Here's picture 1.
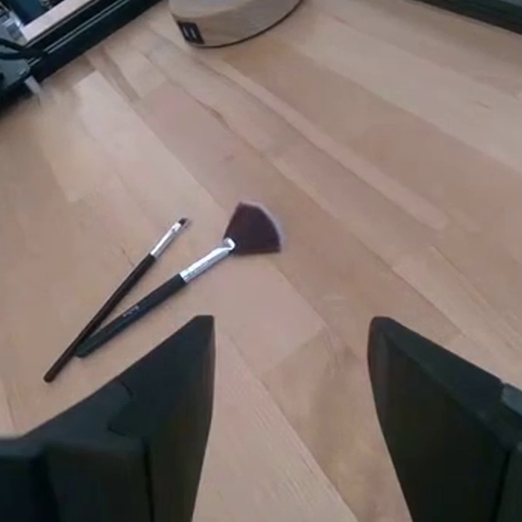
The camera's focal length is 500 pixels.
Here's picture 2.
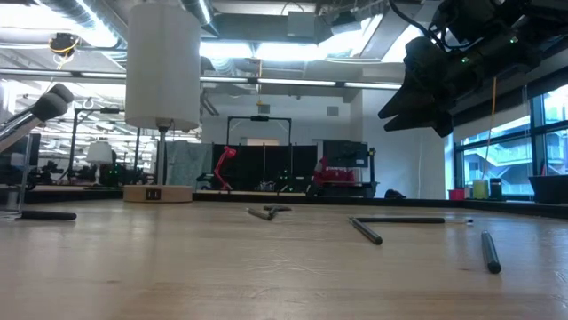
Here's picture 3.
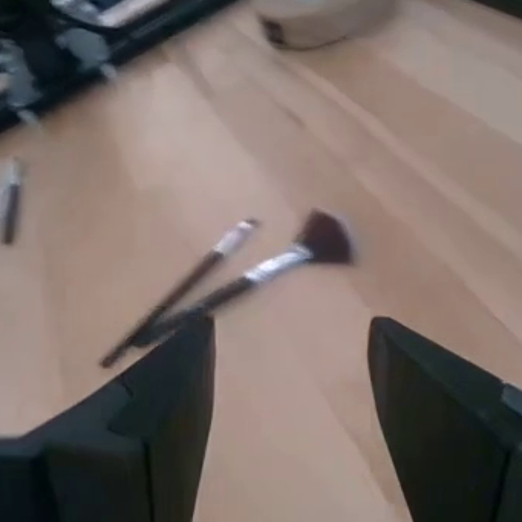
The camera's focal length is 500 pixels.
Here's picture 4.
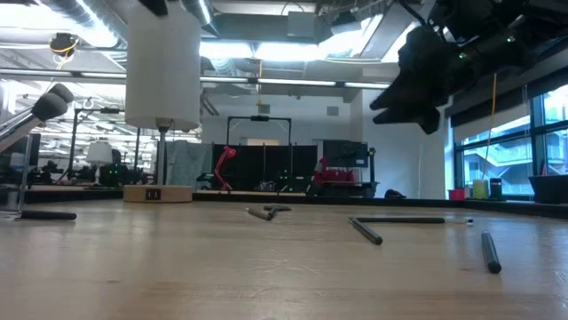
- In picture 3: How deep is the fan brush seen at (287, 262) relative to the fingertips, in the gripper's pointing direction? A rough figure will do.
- 20cm
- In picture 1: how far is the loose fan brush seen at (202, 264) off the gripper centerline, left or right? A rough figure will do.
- 4cm left
